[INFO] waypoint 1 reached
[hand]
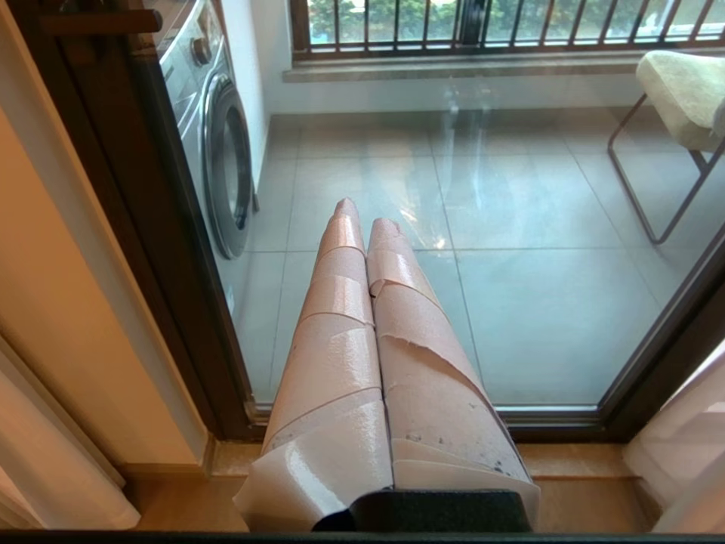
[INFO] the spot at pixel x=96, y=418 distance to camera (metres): 0.949
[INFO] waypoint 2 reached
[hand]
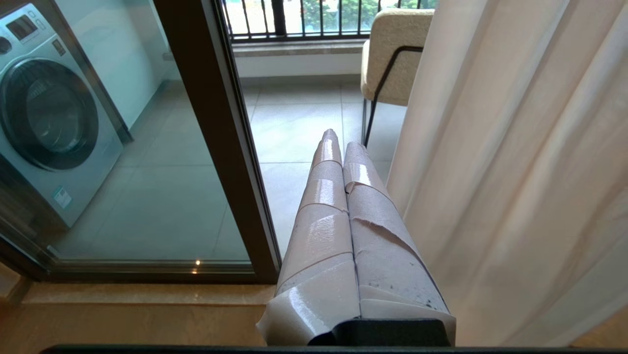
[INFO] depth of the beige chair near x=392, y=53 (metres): 1.293
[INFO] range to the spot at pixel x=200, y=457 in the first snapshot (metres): 1.129
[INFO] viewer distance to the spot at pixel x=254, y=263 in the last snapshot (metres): 1.136
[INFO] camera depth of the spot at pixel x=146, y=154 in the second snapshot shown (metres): 0.789
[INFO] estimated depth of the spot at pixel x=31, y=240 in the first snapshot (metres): 0.569
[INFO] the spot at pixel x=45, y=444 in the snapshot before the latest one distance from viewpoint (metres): 0.814
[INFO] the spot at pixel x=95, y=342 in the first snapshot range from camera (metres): 0.734
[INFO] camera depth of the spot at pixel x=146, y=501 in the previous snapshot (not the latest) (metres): 1.179
